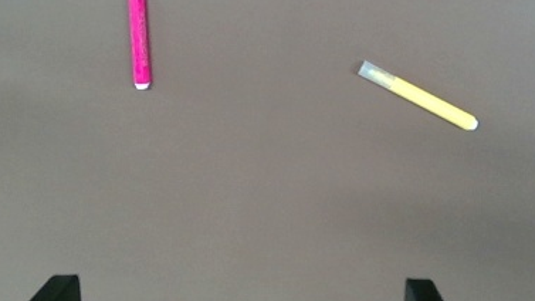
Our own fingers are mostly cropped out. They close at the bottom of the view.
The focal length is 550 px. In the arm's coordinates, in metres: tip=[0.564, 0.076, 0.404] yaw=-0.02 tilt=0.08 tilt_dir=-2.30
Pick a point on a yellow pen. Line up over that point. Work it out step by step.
Yellow pen: at (419, 98)
Going straight down, the gripper lands at: (292, 79)
Error right in the image: about 0.128 m
Error up in the image: about -0.019 m
Image right, in the arm's axes = (cos(yaw), sin(yaw)) = (cos(-0.02), sin(-0.02)) = (1.000, -0.020)
Image up, in the arm's axes = (-sin(yaw), cos(yaw)) = (0.020, 1.000)
Move = error right * image right + error up * image up = 0.128 * (1.000, -0.020) + (-0.019) * (0.020, 1.000) = (0.128, -0.022) m
Goal = tip + move = (0.564, 0.076) + (0.128, -0.022) = (0.692, 0.054) m
Length of the move = sqrt(0.128^2 + (-0.022)^2) = 0.130 m
Lined up before moving (within 0.02 m)? 0.130 >= 0.02, so no
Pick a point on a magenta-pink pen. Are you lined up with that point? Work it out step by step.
Magenta-pink pen: at (136, 24)
Going straight down, the gripper lands at: (292, 79)
Error right in the image: about -0.155 m
Error up in the image: about 0.058 m
Image right, in the arm's axes = (cos(yaw), sin(yaw)) = (cos(-0.02), sin(-0.02)) = (1.000, -0.020)
Image up, in the arm's axes = (-sin(yaw), cos(yaw)) = (0.020, 1.000)
Move = error right * image right + error up * image up = -0.155 * (1.000, -0.020) + 0.058 * (0.020, 1.000) = (-0.154, 0.061) m
Goal = tip + move = (0.564, 0.076) + (-0.154, 0.061) = (0.410, 0.137) m
Length of the move = sqrt((-0.154)^2 + 0.061^2) = 0.166 m
Lined up (within 0.02 m)? 0.166 >= 0.02, so no
